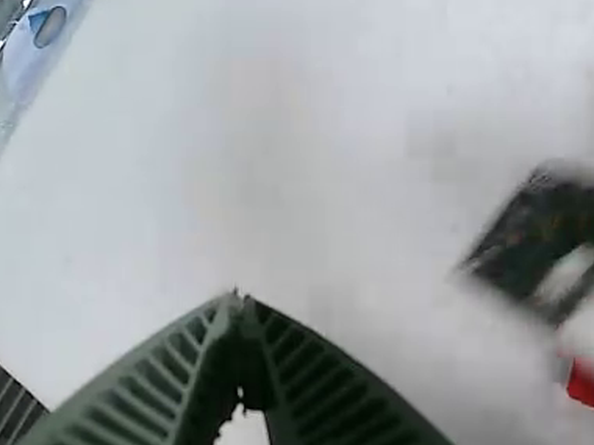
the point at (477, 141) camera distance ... 0.326 meters
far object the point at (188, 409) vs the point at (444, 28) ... the point at (444, 28)
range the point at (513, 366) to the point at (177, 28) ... 0.273 meters
